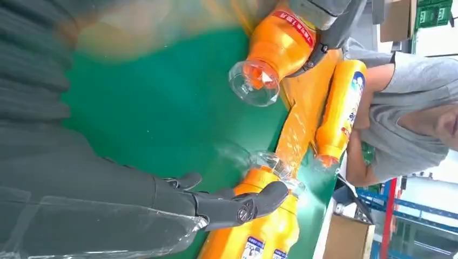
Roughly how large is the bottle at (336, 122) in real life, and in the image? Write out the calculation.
Real size ≈ 28.5 cm
Opposite edges: (322, 170), (355, 60)
Size in pixels = √((355 − 322)² + (170 − 60)²) = 115 px
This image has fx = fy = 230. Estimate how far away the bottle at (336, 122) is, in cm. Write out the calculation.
Distance from the camera = focal length × real size / size in pixels = 230 × 28.5 / 115 = 57.0 cm
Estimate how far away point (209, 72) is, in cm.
28.3
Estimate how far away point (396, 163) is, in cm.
81.2
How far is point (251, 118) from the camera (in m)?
0.364
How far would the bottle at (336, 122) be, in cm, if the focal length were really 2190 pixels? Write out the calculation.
Distance from the camera = focal length × real size / size in pixels = 2190 × 28.5 / 115 = 542.7 cm
